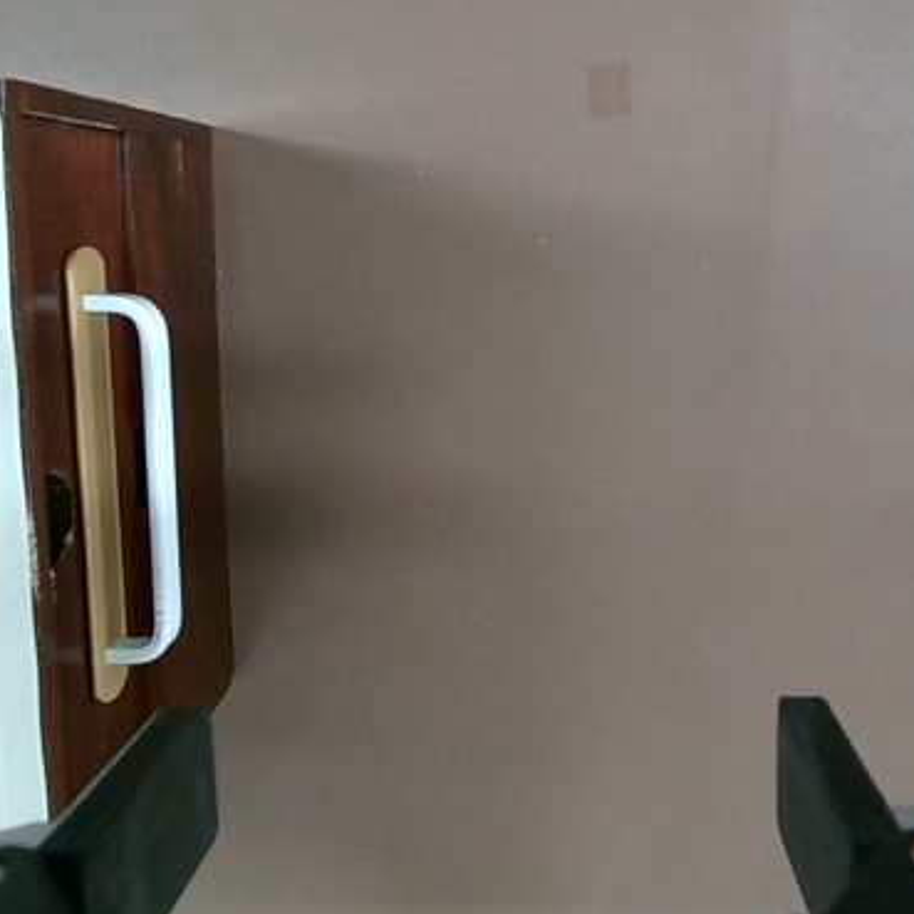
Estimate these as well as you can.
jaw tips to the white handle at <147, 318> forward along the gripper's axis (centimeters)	26
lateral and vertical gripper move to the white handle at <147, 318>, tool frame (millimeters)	166 left, 29 up
